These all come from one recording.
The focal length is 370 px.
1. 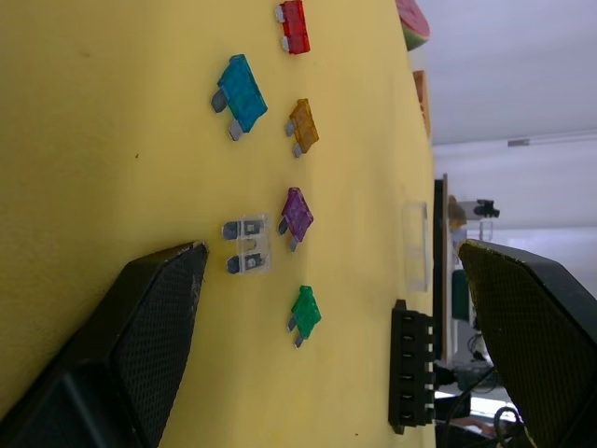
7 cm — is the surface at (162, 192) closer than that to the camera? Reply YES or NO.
NO
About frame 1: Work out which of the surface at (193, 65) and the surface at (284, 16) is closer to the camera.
the surface at (193, 65)
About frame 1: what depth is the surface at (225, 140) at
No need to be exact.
11 cm
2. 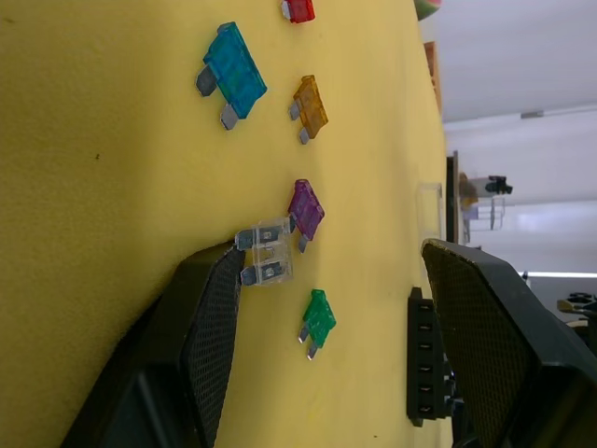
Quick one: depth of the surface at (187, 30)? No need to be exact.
8 cm
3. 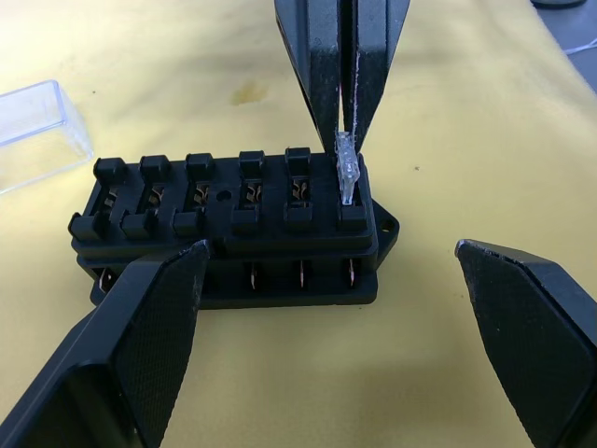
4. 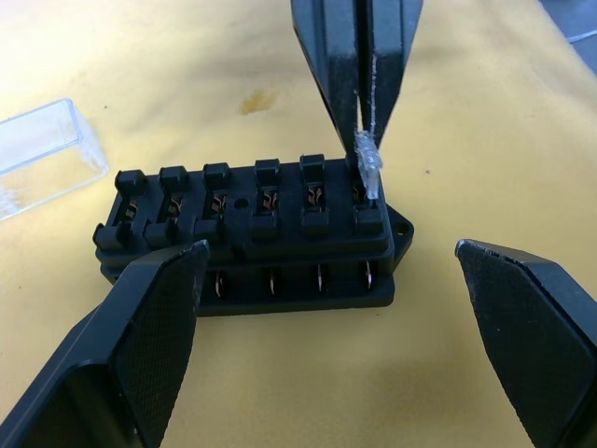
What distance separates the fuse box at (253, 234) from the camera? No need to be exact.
10 cm
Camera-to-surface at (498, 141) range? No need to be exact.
14 cm
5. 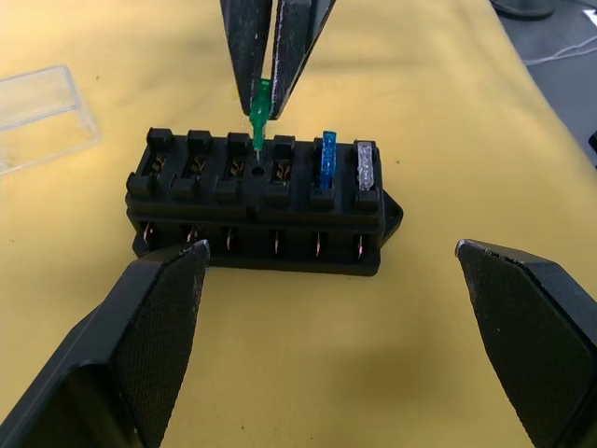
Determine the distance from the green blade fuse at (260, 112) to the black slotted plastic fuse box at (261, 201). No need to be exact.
3 cm
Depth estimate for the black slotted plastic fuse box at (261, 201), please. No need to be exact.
12 cm
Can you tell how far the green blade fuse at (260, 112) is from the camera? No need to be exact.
10 cm
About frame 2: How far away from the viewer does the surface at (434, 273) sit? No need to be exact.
10 cm
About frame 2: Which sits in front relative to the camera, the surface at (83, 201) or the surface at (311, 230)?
the surface at (83, 201)
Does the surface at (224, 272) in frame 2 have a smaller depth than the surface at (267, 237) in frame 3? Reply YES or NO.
YES
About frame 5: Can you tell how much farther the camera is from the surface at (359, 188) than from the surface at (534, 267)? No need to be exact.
4 cm
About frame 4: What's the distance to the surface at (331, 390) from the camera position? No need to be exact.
10 cm
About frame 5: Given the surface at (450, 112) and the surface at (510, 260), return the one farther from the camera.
the surface at (450, 112)
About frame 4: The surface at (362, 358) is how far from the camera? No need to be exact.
10 cm
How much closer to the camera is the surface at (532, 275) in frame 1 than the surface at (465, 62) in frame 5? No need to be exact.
14 cm
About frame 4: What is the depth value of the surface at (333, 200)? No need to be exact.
11 cm
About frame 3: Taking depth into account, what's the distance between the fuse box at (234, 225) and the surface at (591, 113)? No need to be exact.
16 cm
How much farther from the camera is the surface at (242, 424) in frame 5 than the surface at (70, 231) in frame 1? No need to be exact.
4 cm
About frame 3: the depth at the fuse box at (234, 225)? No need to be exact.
10 cm
